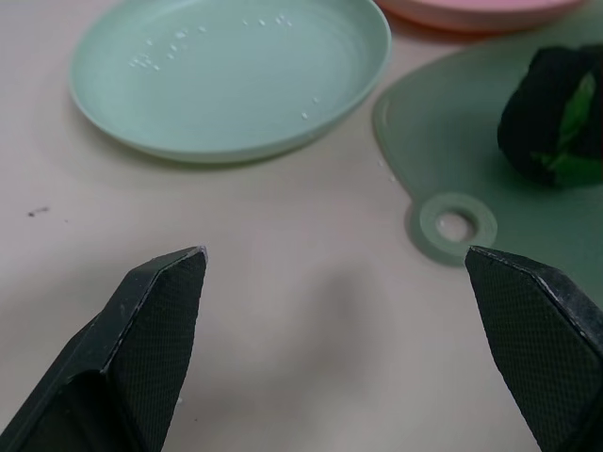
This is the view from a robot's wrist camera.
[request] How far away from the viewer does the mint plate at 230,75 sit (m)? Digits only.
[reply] 0.236
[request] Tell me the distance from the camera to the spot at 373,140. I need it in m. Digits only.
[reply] 0.204
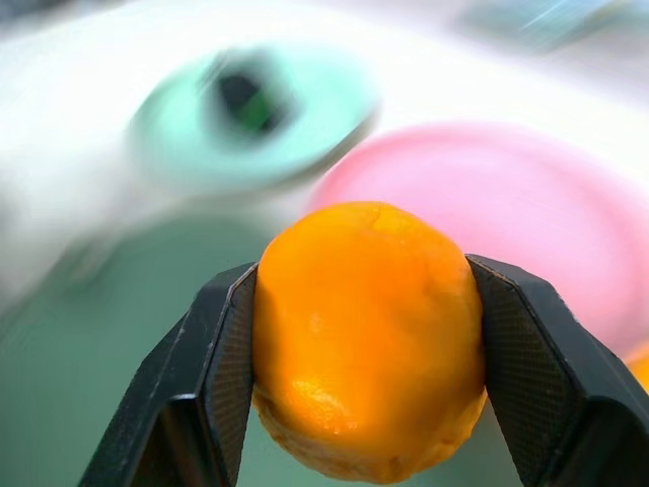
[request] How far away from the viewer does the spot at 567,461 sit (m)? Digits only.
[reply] 0.061
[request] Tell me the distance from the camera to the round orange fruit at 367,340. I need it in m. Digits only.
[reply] 0.075
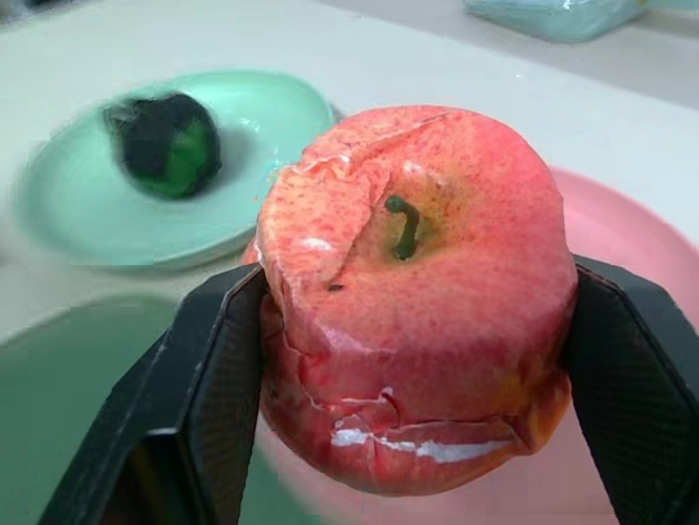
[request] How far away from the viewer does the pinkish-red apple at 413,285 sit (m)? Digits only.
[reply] 0.078
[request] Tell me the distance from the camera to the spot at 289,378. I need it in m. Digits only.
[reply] 0.082
